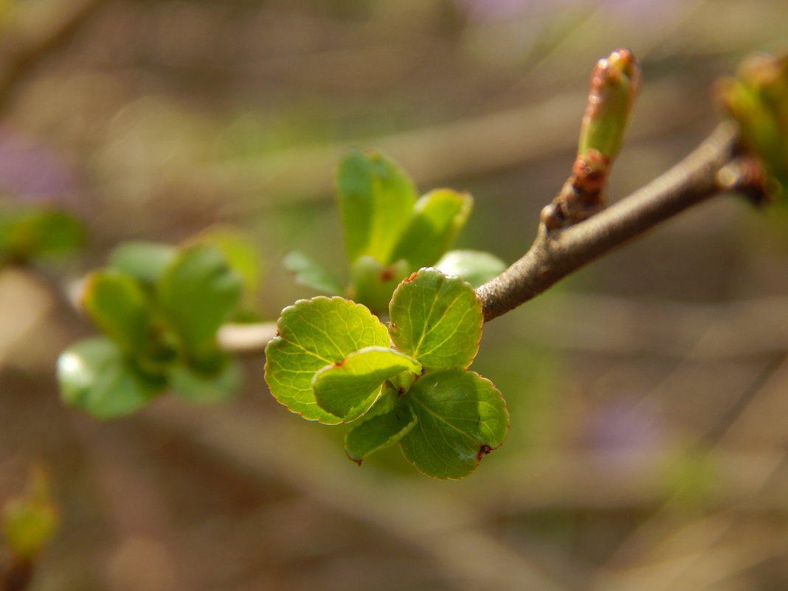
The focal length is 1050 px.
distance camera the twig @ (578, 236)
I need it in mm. about 109 mm
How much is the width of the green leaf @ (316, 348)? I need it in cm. about 1.1 cm
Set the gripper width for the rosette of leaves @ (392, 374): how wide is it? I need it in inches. about 0.9 in
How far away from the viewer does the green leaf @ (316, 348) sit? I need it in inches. about 3.9 in
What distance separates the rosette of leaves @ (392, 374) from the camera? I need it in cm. about 9.7 cm
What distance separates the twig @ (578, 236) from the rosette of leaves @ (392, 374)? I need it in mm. about 26 mm
